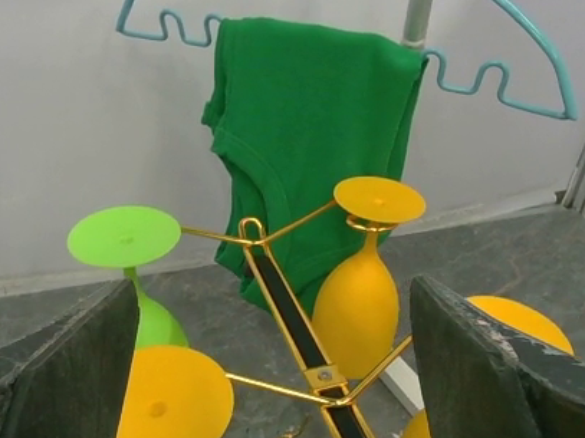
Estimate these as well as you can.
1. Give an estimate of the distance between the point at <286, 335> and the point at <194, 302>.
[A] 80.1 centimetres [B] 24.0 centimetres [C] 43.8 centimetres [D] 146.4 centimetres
[C]
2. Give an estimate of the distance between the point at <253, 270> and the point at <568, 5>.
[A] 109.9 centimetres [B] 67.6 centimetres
[B]
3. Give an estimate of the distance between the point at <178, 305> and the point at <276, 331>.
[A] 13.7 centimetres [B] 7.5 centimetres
[A]
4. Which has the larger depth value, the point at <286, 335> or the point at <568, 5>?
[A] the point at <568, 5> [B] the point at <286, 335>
[A]
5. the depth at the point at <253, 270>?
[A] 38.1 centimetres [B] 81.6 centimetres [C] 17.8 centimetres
[A]
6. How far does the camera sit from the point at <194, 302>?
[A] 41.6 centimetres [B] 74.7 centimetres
[B]
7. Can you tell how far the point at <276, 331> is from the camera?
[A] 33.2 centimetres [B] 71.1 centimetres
[B]
